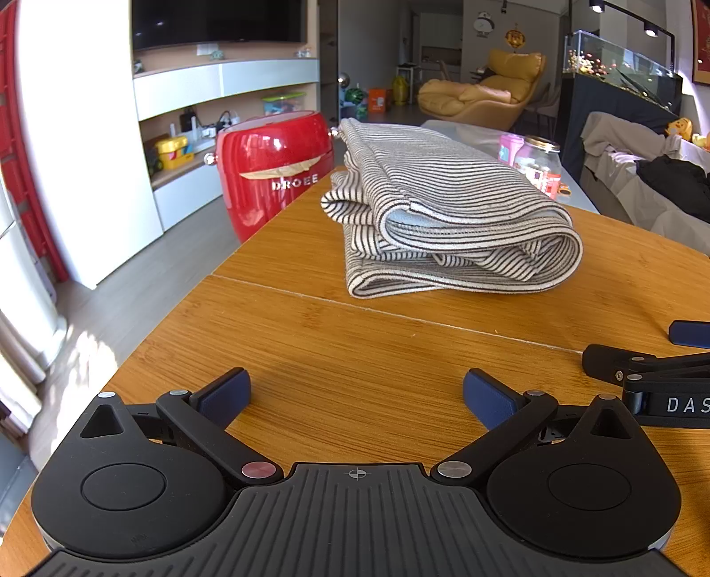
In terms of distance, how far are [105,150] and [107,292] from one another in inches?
22.97

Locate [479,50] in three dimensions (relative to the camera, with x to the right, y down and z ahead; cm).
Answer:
(212.3, -419.7, 434.4)

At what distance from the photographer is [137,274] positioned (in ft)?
3.840

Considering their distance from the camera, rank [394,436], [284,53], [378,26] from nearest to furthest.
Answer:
1. [394,436]
2. [284,53]
3. [378,26]

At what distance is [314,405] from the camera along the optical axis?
0.151m

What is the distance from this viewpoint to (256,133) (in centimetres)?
58.7

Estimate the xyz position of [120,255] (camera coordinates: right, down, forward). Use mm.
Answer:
(-1048, -165, 1199)

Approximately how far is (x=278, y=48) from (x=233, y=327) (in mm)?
2510

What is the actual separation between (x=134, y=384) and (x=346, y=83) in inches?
133.19

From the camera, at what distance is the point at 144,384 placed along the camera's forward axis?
0.153m

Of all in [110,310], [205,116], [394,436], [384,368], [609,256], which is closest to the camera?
[394,436]

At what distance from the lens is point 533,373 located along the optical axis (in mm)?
161

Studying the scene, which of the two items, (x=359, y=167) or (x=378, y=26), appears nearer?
(x=359, y=167)

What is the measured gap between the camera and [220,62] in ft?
4.442

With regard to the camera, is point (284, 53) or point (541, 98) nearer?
point (284, 53)

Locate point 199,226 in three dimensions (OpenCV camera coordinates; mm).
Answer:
(-766, -326, 1473)

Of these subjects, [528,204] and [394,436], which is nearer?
[394,436]

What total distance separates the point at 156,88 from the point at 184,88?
18.3 centimetres

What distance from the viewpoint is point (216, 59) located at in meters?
1.423

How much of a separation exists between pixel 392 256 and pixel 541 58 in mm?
2600

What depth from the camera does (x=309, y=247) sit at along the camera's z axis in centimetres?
26.2

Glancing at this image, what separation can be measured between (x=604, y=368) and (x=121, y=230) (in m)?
1.579

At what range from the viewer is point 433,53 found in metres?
4.842
